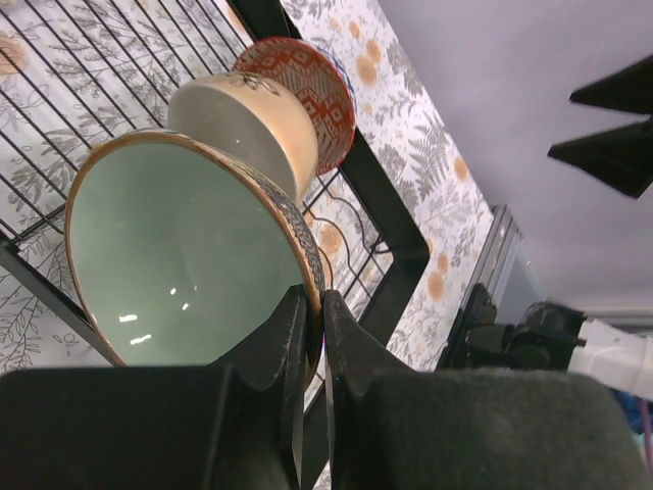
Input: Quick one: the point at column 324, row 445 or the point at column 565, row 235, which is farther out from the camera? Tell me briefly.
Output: The point at column 565, row 235 sits farther back.
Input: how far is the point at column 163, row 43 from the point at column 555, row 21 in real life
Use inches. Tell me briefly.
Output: That's roughly 19.0 inches.
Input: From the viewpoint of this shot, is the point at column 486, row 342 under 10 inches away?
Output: No
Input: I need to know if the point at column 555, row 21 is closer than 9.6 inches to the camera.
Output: No
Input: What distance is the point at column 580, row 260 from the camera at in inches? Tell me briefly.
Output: That's 29.2 inches.
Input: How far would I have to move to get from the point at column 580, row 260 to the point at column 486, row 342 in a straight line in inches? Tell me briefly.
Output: It's about 13.2 inches.
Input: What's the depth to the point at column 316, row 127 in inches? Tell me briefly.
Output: Estimated at 12.6 inches.
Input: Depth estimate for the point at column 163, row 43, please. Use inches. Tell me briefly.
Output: The camera is 13.2 inches from the point at column 163, row 43.
